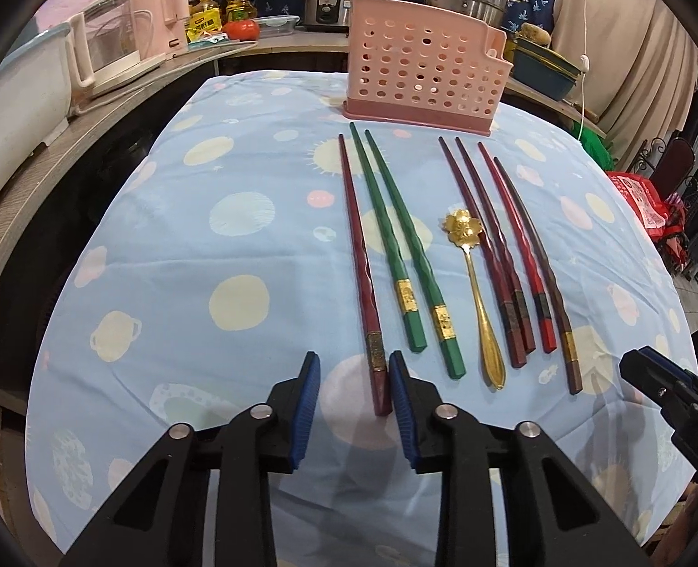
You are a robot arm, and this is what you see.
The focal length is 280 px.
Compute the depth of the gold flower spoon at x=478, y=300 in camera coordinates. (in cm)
15.3cm.

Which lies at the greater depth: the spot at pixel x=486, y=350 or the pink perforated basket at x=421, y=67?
The pink perforated basket at x=421, y=67.

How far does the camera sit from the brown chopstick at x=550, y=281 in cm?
16.1cm.

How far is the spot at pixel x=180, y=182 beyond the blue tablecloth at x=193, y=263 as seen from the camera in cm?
4.6cm.

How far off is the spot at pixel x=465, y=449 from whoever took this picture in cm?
5.8cm.

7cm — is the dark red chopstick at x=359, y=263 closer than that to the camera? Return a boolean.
False

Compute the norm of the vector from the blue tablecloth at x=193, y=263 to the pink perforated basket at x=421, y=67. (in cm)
27.9cm.

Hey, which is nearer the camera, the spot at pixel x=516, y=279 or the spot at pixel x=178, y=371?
The spot at pixel x=178, y=371.

